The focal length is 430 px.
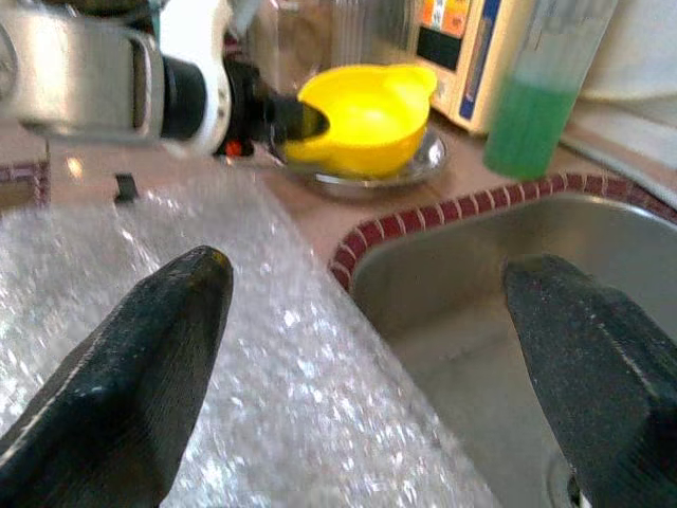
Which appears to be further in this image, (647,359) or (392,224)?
(392,224)

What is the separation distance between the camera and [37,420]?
0.053 m

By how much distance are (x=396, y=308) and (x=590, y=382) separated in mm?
305

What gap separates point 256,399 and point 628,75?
499mm

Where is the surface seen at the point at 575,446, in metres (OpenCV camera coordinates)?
(0.042, 0.035, 0.074)

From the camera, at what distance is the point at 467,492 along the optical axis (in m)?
0.144

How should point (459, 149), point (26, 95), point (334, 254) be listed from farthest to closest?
point (459, 149) → point (334, 254) → point (26, 95)

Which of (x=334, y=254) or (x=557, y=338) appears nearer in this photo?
(x=557, y=338)

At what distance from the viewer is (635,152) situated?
45.1 centimetres

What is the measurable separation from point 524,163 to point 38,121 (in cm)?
36.1

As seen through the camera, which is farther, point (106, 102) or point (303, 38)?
point (303, 38)

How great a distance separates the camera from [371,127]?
1.209 feet

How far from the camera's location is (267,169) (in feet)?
1.217

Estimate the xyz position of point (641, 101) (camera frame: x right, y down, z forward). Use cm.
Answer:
(31.6, -15.2, 43.6)

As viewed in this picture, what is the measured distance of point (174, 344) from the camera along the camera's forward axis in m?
0.068

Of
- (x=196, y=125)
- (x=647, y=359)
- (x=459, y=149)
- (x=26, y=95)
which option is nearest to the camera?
(x=647, y=359)

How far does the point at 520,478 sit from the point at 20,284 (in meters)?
0.374

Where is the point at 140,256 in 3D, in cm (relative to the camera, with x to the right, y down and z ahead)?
(-11.4, 0.5, 24.8)

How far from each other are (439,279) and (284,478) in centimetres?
26.5

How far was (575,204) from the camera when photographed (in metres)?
0.402

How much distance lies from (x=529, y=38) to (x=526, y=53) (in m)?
0.011

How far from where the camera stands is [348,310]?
215 mm

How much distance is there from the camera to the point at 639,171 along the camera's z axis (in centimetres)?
39.8
